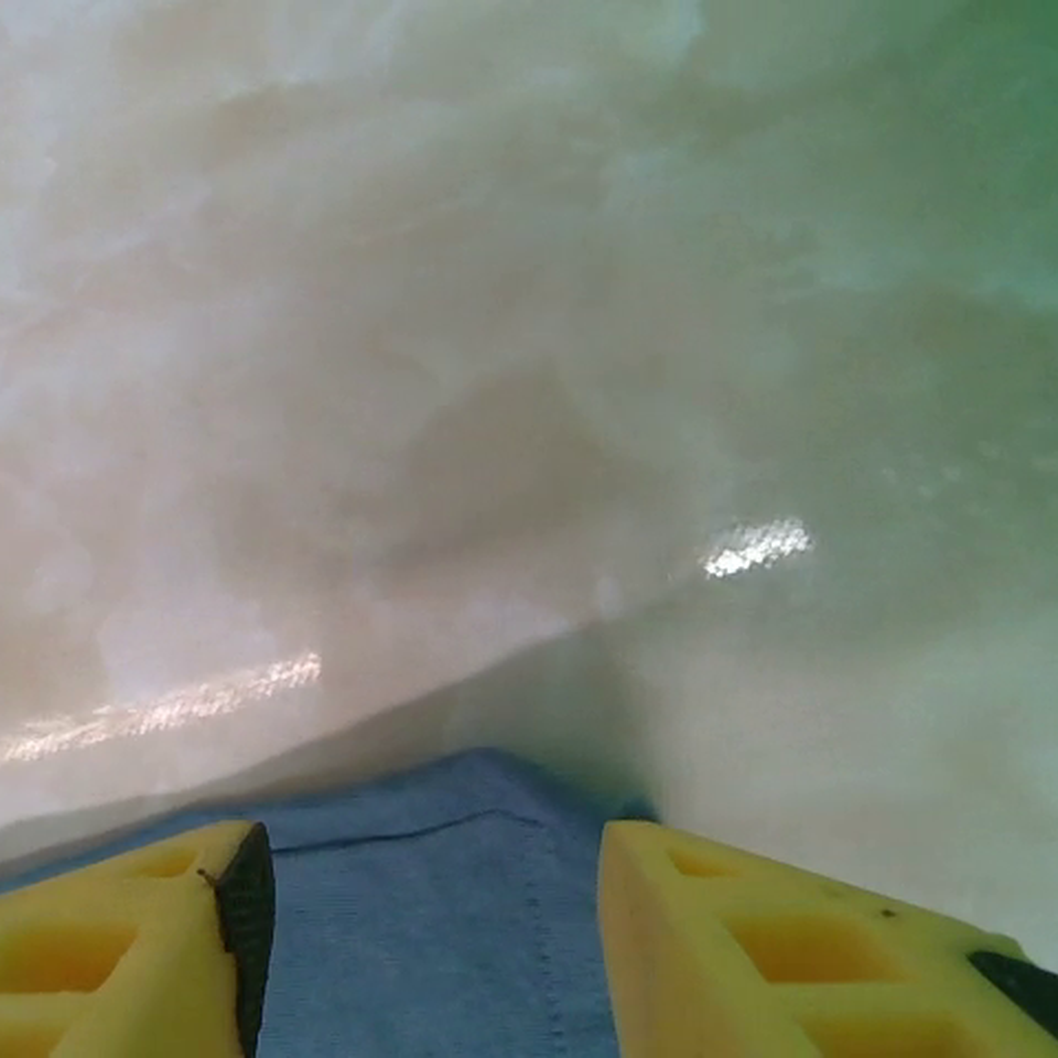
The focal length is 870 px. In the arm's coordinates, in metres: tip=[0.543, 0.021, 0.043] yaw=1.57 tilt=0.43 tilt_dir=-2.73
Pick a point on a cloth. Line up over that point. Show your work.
Cloth: pixel (435, 887)
Going straight down, the gripper lands at: (470, 774)
Error right in the image ≈ -0.005 m
Error up in the image ≈ -0.017 m
Image right, in the arm's axes = (cos(yaw), sin(yaw)) = (cos(1.57), sin(1.57)) = (0.001, 1.000)
Image up, in the arm's axes = (-sin(yaw), cos(yaw)) = (-1.000, 0.001)
Move = error right · image right + error up · image up = -0.005 · (0.001, 1.000) + (-0.017) · (-1.000, 0.001) = (0.017, -0.005) m
New position = tip + move = (0.543, 0.021) + (0.017, -0.005) = (0.560, 0.016) m
Distance to move = √(0.017² + (-0.005)²) = 0.018 m
Lined up to begin with (within 0.02 m)? 0.018 < 0.02, so yes
